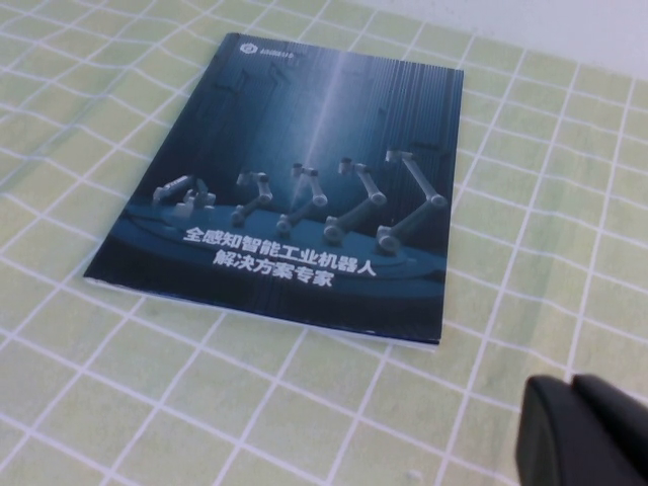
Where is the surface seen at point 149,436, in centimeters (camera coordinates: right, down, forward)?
(-8.7, 9.1, 31.3)

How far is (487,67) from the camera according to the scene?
55.1 centimetres

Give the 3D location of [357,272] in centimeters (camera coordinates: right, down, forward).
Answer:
(2.2, 1.0, 38.3)

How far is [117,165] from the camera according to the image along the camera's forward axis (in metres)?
0.44

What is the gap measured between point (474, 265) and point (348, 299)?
9.0 centimetres

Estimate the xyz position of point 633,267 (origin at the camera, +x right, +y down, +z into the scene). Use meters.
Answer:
(0.203, 0.008, 0.405)

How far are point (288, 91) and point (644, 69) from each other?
1.049ft

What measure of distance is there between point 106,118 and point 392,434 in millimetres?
317

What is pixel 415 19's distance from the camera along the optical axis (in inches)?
23.51

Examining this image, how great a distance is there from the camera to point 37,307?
1.172ft

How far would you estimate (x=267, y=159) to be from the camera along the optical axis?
44.7cm

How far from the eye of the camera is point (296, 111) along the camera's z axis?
19.16 inches

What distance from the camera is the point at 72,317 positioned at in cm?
35.5

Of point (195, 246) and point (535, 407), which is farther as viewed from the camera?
point (195, 246)

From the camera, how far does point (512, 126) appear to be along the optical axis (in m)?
0.50

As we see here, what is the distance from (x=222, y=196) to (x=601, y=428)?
1.149 ft

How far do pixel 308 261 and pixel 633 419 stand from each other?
297 millimetres

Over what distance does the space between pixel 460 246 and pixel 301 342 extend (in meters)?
0.13

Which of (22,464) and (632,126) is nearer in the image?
(22,464)

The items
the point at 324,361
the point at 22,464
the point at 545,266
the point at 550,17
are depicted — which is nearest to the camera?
the point at 22,464

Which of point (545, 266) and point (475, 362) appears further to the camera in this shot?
point (545, 266)

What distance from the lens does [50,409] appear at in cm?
31.9

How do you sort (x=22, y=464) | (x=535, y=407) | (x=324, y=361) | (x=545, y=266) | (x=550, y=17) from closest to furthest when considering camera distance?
(x=535, y=407)
(x=22, y=464)
(x=324, y=361)
(x=545, y=266)
(x=550, y=17)
